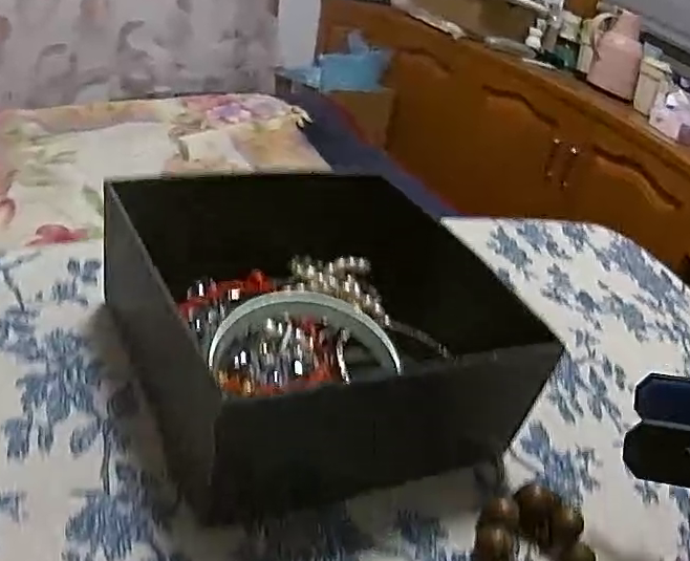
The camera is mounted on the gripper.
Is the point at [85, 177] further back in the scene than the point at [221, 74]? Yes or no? No
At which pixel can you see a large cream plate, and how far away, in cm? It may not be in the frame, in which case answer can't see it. can't see it
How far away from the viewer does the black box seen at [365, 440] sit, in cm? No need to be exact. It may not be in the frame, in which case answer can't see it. 19 centimetres
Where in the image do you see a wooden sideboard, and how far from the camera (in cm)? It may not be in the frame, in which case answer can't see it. [575, 147], 150 centimetres
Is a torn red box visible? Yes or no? No
